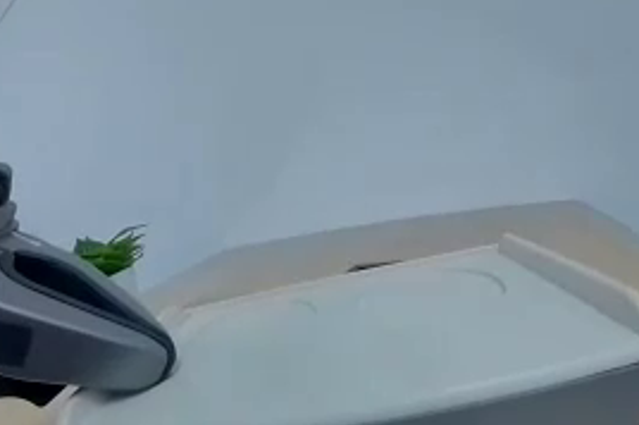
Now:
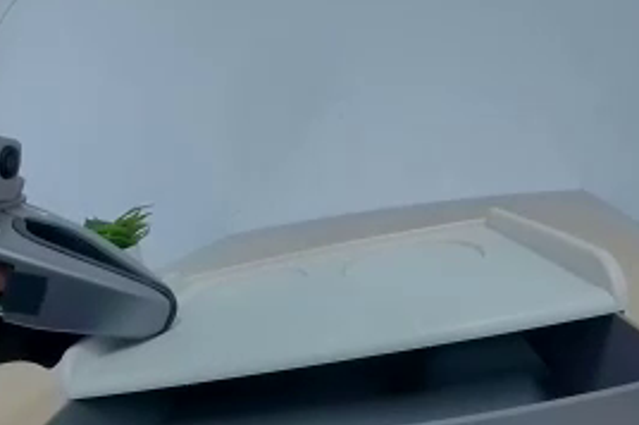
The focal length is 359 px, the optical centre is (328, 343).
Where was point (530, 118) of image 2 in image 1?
[525, 129]
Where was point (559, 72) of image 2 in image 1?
[553, 83]
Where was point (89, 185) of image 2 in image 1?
[84, 207]
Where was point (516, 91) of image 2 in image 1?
[510, 103]
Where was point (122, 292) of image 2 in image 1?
[114, 342]
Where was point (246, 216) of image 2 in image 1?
[241, 232]
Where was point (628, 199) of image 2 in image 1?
[624, 208]
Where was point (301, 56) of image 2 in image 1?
[294, 70]
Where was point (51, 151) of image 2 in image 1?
[42, 168]
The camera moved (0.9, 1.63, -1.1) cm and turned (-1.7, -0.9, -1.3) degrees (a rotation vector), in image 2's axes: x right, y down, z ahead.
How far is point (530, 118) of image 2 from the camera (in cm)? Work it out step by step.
Same point in image 1: (525, 129)
Lens distortion: too large to triangulate
Depth ≈ 64.6 cm
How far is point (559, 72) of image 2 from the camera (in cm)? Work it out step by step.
Same point in image 1: (553, 83)
Lens distortion: too large to triangulate
Depth ≈ 57.5 cm
